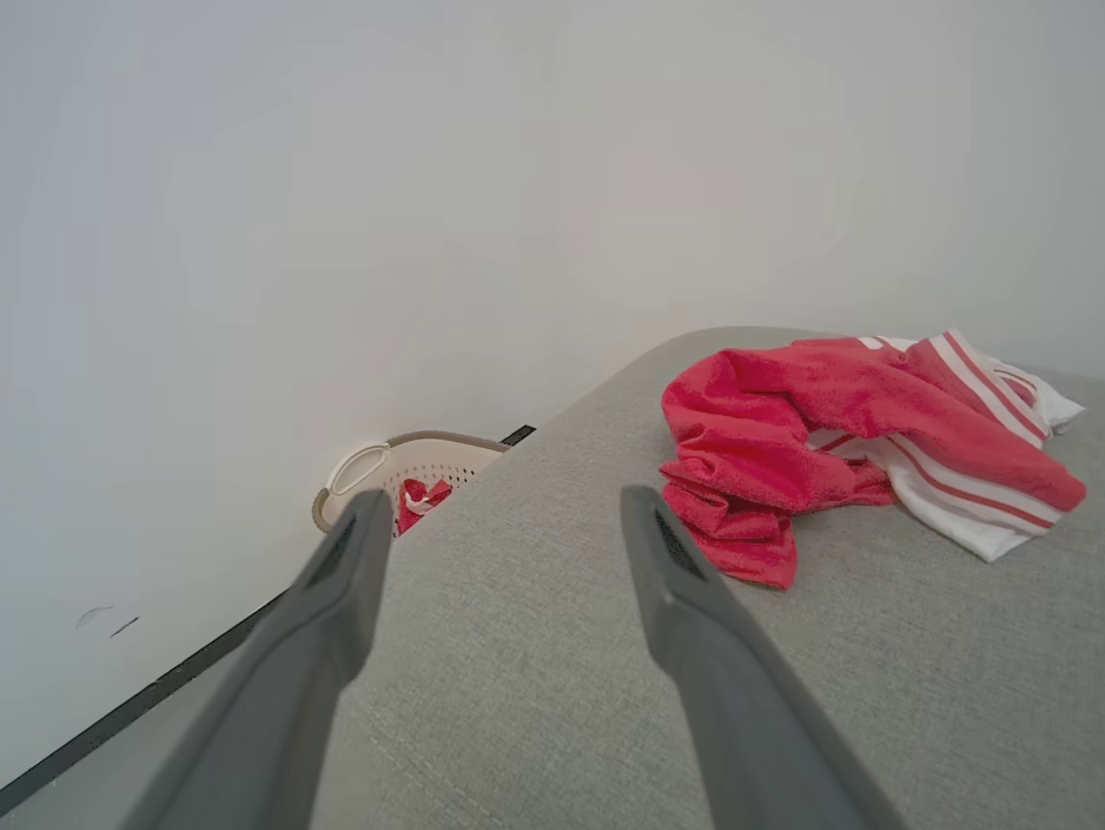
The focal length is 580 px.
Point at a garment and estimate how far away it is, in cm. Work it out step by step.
Position in the image: (825, 422)
Opposite edges: (668, 478), (1053, 434)
Span in the image = sqrt((1053 - 668)^2 + (478 - 434)^2) = 388 px
Actual span ≈ 19.6 cm
Distance = focal length * actual span / span in the image = 580 * 19.6 / 388 = 29.3 cm
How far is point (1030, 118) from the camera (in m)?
0.46
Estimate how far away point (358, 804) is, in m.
0.23
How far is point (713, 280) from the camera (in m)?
0.70
